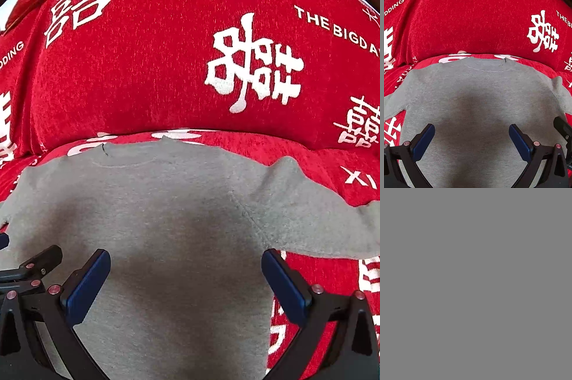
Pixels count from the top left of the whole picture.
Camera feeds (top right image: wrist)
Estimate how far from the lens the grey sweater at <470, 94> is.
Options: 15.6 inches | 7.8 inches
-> 7.8 inches
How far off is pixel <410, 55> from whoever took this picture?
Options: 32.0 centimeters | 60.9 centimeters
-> 32.0 centimeters
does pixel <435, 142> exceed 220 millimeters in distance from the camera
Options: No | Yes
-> No
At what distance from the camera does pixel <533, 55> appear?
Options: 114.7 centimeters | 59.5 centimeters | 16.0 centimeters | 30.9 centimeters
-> 30.9 centimeters
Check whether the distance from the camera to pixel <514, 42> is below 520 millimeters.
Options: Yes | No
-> Yes
